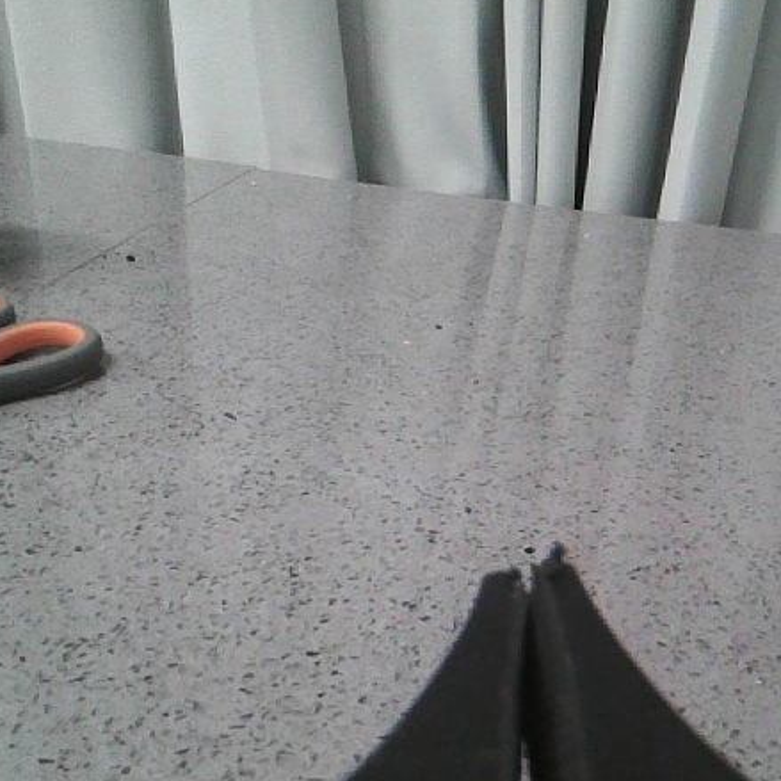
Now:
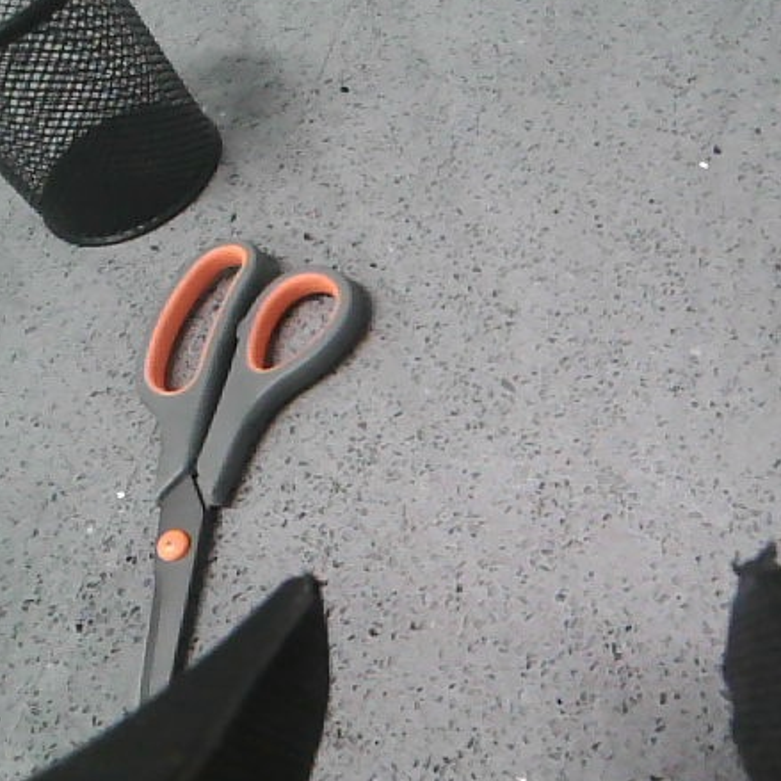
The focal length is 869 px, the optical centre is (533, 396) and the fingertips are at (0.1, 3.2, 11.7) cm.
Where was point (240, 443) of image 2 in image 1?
out of view
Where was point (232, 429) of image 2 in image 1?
out of view
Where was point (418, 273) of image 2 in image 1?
[164, 351]
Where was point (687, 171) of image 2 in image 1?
[414, 332]
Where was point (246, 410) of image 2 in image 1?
out of view
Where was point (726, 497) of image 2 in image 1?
[416, 489]
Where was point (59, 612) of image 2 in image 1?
out of view
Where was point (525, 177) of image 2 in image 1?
[280, 318]
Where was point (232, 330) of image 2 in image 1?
out of view
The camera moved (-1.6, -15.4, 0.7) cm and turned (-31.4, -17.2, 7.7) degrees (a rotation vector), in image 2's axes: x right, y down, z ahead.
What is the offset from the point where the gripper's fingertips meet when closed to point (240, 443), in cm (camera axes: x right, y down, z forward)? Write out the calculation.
In image 1: out of view, so can't triangulate
Depth ≈ 28.9 cm
Right of the camera = (x − centre x) × depth / focal length = (240 − 533) × 28.9 / 869 = -9.7 cm
Down from the camera = (y − centre y) × depth / focal length = (443 − 396) × 28.9 / 869 = 1.6 cm
Offset = (right, down, depth) − fingertips = (-9.7, 1.6, 28.9) − (0.1, 3.2, 11.7) = (-9.8, -1.6, 17.2) cm
Between the fingers? no
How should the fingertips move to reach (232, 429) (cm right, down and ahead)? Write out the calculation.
In image 1: out of view, so can't triangulate
Depth ≈ 29.0 cm
Right of the camera = (x − centre x) × depth / focal length = (232 − 533) × 29.0 / 869 = -10.0 cm
Down from the camera = (y − centre y) × depth / focal length = (429 − 396) × 29.0 / 869 = 1.1 cm
Offset = (right, down, depth) − fingertips = (-10.0, 1.1, 29.0) − (0.1, 3.2, 11.7) = (-10.1, -2.1, 17.3) cm
Between the fingers? no
